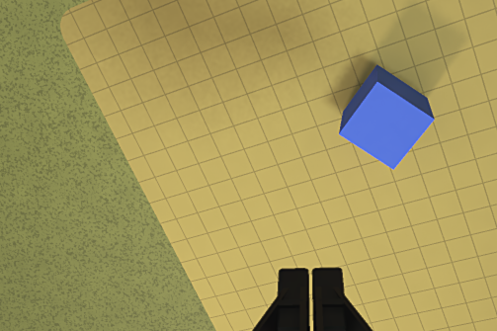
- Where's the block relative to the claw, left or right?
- right
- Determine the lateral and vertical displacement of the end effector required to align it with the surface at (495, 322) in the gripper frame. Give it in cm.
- About 13.4 cm right and 19.6 cm down.
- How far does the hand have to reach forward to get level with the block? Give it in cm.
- About 13.4 cm along the axis.
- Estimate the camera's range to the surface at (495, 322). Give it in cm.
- Its depth is about 34.6 cm.
